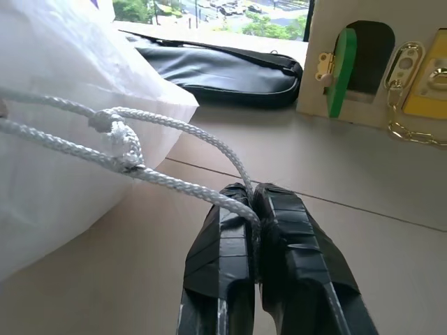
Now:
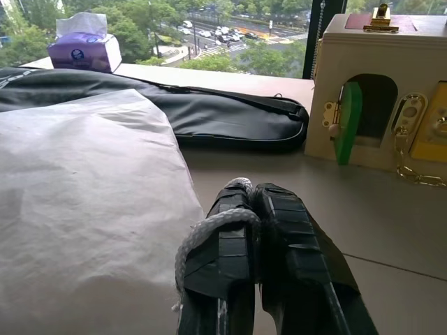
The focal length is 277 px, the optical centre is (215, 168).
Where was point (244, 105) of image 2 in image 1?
[238, 59]
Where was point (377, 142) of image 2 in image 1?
[370, 98]
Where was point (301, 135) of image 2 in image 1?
[294, 90]
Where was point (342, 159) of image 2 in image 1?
[333, 112]
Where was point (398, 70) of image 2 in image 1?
[397, 16]
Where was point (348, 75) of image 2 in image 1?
[344, 22]
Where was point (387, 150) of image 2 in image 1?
[380, 105]
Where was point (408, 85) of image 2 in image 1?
[406, 34]
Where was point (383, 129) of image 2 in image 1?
[377, 83]
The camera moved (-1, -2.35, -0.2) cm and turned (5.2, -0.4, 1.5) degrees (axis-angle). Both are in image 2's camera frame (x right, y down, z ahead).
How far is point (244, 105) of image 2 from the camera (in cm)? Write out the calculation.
In image 1: (238, 59)
Lens distortion: small
Corrected for the turn = (238, 59) rotated by (-5.2, 0.4, -1.5) degrees = (237, 86)
Parallax in y = 86 − 105 = -19 px
Pixels from centre = 86 − 168 = -82 px
Depth = (focal length × move down − pixels from centre × move ahead) ÷ parallax = (277 × (-2.35) − (-82) × (-0.2)) ÷ (-19) = (-650.95 − 16.4) ÷ (-19) = -667.35 ÷ (-19) = 35.1 cm
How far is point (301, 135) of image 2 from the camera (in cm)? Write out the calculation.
In image 1: (294, 90)
Lens distortion: small
Corrected for the turn = (294, 90) rotated by (-5.2, 0.4, -1.5) degrees = (293, 114)
Parallax in y = 114 − 135 = -21 px
Pixels from centre = 114 − 168 = -54 px
Depth = (focal length × move down − pixels from centre × move ahead) ÷ parallax = (277 × (-2.35) − (-54) × (-0.2)) ÷ (-21) = (-650.95 − 10.8) ÷ (-21) = -661.75 ÷ (-21) = 31.5 cm
